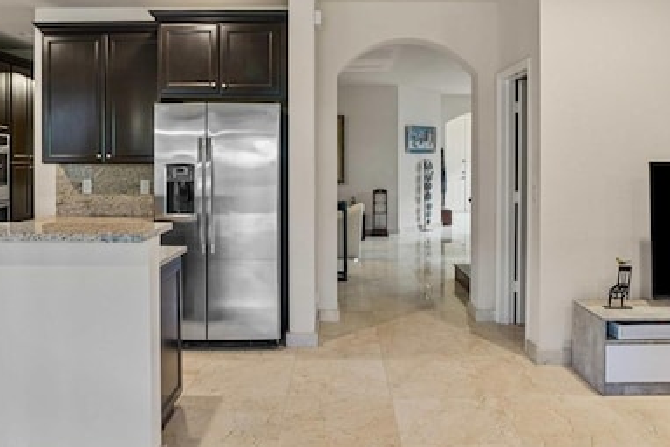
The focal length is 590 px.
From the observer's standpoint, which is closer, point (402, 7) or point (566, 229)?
point (566, 229)

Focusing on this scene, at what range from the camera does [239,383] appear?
12.2ft

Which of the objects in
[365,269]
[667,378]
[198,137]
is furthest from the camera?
[365,269]

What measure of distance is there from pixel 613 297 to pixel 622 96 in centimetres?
129

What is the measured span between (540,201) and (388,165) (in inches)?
274

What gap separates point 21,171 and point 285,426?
450cm

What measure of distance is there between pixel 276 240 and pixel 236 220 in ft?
1.04

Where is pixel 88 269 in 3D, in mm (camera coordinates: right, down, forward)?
(-1039, 189, 2536)

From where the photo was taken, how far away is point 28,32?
18.6 ft

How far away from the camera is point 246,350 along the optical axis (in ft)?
14.3

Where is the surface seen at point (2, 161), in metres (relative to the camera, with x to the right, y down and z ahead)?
(-3.26, -0.62, 5.80)

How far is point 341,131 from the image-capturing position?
10.7 m

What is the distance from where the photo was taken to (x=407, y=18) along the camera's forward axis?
473 centimetres

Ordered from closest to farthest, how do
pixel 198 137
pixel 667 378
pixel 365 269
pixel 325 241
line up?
pixel 667 378, pixel 198 137, pixel 325 241, pixel 365 269

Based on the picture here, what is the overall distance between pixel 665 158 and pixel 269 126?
264 cm

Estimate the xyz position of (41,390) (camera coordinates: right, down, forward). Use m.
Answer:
(-1.24, 0.69, 2.59)

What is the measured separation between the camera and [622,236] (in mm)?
3905

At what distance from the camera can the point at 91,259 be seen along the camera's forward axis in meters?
2.53

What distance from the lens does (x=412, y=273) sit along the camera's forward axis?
724 centimetres

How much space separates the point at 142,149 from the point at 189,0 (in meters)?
1.26

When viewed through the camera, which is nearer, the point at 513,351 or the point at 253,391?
the point at 253,391

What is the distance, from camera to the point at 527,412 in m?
3.29

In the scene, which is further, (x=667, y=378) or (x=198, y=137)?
(x=198, y=137)
